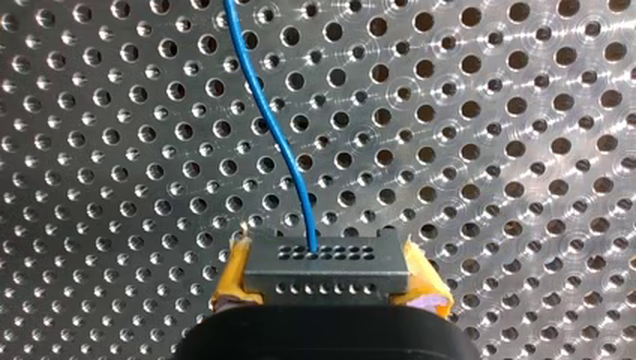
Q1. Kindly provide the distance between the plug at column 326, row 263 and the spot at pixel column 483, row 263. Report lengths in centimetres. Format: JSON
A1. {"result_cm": 13.8}

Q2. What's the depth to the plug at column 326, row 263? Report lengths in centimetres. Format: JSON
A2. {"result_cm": 12.3}

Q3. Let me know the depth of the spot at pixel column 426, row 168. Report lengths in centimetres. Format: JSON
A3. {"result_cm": 22.1}

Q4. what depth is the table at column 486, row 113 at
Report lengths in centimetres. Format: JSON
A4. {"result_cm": 20.9}

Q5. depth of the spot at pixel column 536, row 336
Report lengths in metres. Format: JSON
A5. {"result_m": 0.241}

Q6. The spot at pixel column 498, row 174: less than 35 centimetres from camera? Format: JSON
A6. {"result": true}

